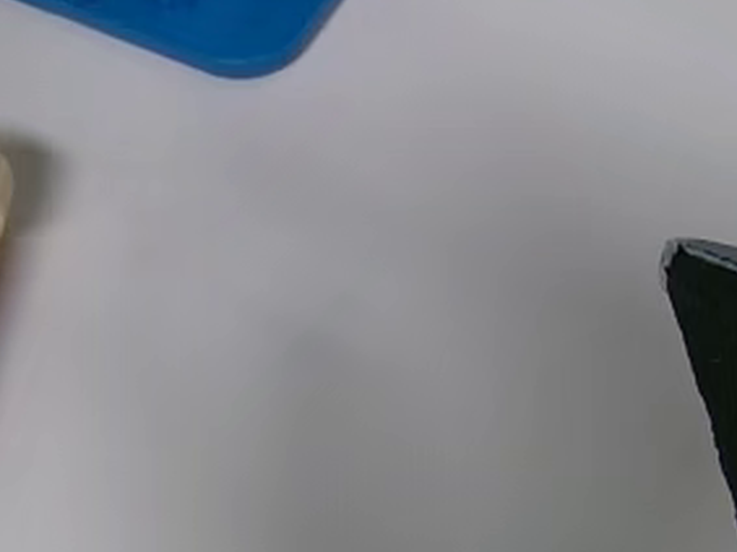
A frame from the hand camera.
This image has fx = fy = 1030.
farther from camera (the spot at [139, 272] vs the spot at [707, 290]): The spot at [139, 272].
the spot at [365, 14] z distance from camera: 241 mm.
the spot at [332, 84] distance from lens: 230 mm.
